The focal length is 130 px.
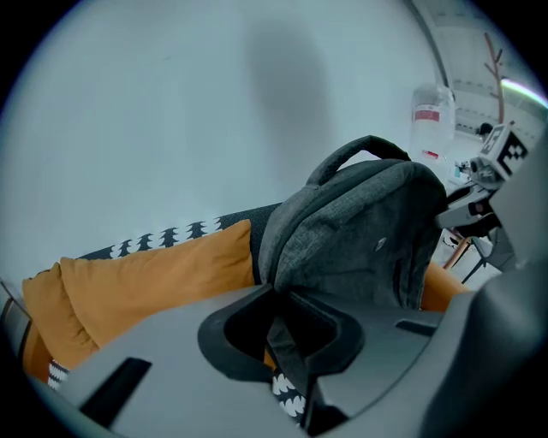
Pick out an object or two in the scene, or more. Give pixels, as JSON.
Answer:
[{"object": "carry handle", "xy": [355, 148]}, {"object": "dark strap", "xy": [289, 364]}]

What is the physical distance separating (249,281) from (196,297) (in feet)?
0.284

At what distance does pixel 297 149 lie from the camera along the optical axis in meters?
0.298

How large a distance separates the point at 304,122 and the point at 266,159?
0.136m

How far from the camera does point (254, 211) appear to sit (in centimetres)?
30.6

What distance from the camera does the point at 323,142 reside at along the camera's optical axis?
316mm

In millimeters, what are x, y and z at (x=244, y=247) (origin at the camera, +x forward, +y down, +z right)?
(217, 48, -54)

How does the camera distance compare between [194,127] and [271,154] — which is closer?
[194,127]

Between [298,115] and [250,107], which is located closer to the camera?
[250,107]

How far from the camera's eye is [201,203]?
10.46 inches

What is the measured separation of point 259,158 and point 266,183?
0.062 metres

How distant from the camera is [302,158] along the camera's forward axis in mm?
316

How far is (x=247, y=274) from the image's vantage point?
0.205 metres

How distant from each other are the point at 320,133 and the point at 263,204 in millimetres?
250

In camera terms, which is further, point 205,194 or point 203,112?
point 205,194

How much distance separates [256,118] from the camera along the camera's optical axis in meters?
0.229

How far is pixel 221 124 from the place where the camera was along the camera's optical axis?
21.0cm

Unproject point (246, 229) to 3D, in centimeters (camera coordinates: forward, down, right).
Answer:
(22.7, 1.7, -5.3)
